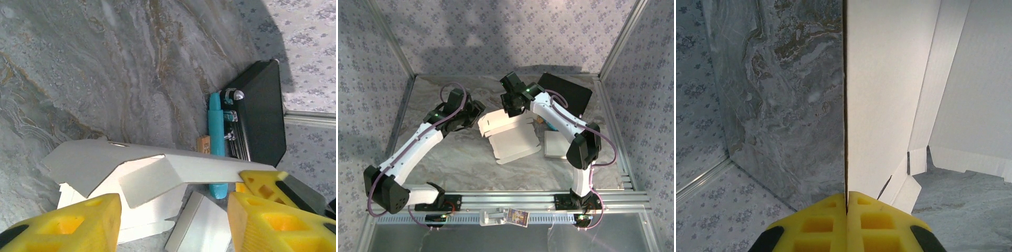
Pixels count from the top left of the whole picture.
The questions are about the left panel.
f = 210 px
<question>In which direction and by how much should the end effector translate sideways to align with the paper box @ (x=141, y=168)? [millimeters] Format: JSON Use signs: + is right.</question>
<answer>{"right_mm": -21}</answer>
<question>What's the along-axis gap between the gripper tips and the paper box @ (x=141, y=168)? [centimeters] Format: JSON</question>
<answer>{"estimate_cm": 4}</answer>
